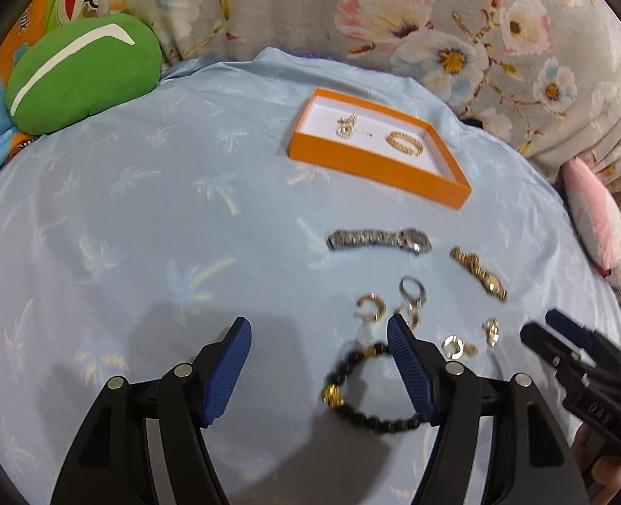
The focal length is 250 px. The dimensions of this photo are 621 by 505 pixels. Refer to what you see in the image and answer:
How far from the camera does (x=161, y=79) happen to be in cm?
38.4

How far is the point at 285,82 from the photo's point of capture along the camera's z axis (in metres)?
0.378

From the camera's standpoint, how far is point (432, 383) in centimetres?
6.7

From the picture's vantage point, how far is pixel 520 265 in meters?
0.225

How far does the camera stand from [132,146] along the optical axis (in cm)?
21.3

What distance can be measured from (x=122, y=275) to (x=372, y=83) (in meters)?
0.484

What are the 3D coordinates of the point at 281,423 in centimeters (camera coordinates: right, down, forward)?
(-1.4, 8.0, 9.9)

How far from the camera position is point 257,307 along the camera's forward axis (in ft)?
0.448

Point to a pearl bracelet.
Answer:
(345, 125)

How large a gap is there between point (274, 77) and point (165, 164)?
299mm

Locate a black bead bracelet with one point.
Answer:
(367, 392)

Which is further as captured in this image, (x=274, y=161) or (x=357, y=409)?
(x=274, y=161)

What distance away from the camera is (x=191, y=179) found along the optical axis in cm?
19.5

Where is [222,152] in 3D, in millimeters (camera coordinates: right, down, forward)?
(-89, -99, 230)

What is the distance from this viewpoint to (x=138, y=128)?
9.30 inches

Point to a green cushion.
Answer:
[81,73]

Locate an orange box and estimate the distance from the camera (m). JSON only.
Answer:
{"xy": [379, 166], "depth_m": 0.237}

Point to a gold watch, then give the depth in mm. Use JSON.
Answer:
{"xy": [479, 274], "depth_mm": 192}

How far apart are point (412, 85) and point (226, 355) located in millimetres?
547

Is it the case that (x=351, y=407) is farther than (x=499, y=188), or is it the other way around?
(x=499, y=188)

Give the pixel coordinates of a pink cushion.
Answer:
(598,227)

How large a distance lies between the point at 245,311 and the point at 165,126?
261 millimetres

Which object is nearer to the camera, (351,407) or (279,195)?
(351,407)
